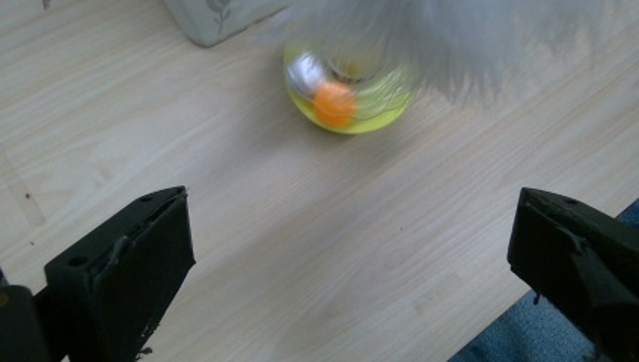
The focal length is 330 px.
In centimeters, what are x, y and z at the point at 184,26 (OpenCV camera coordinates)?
(-9.7, -11.1, 23.4)

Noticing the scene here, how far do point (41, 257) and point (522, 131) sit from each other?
13.94 inches

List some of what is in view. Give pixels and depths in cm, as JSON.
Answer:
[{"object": "bin", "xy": [219, 20], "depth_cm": 22.7}]

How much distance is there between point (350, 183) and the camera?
0.774 ft

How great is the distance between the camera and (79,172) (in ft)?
0.744

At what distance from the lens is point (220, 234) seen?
0.734 feet

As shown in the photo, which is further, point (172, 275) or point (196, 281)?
point (196, 281)

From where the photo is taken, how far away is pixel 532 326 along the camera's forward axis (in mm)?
220

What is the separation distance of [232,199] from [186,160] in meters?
0.044

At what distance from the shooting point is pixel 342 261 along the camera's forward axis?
225 mm

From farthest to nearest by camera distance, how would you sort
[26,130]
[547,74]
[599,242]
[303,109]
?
[547,74], [26,130], [303,109], [599,242]

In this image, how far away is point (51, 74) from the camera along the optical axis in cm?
24.0

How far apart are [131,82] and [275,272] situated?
0.175 meters

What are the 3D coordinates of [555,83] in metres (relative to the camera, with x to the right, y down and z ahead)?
(0.190, -0.079, 0.261)

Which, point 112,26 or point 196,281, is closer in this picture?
point 196,281

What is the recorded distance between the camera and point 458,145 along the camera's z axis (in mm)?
246

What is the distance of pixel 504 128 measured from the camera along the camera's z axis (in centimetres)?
25.1

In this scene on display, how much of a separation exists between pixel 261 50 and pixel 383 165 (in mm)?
128
